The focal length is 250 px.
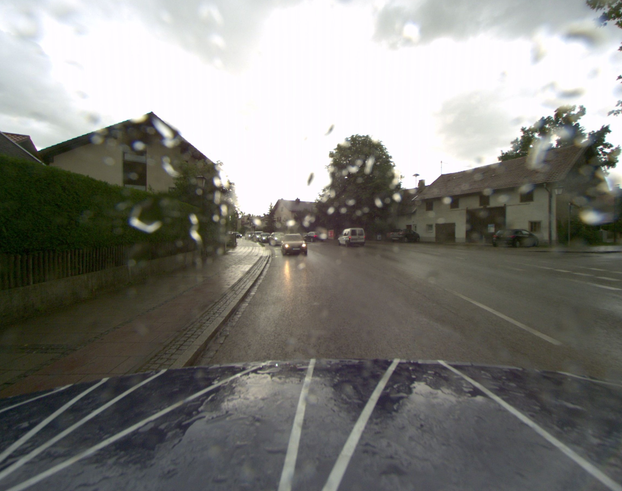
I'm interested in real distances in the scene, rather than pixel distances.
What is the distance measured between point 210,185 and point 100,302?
28.1 ft

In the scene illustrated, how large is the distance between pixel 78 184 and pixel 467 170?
119 feet

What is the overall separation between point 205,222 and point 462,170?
105 ft

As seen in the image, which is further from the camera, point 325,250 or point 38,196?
point 325,250

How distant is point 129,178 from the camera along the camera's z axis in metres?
23.3

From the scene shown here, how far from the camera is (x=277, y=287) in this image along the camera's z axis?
763 centimetres

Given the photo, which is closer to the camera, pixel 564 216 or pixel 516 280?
pixel 516 280

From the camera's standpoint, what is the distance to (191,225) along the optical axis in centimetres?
1096

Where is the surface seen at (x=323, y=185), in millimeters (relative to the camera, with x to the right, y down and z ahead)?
(1921, -9522, 38618)

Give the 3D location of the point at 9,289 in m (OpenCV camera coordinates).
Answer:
(-4.84, 0.71, 4.08)

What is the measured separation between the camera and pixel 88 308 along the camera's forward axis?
16.9 ft

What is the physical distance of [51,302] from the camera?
4671mm

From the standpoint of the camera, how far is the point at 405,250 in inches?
731

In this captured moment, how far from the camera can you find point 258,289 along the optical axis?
24.4 feet

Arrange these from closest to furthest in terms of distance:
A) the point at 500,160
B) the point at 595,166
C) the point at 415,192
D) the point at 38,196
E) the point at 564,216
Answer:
the point at 38,196
the point at 564,216
the point at 595,166
the point at 500,160
the point at 415,192

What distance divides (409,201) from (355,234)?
17.3 meters

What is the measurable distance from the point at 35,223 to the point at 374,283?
25.6ft

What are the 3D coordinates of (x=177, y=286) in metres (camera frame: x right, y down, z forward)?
(-3.82, 1.17, 7.22)

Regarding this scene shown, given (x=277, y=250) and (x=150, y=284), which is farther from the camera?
(x=277, y=250)

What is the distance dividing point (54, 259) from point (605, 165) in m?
42.5

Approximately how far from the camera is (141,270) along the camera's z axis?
7419mm

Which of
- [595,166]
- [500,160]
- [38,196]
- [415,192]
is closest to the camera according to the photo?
[38,196]

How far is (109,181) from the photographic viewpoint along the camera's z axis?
21523mm
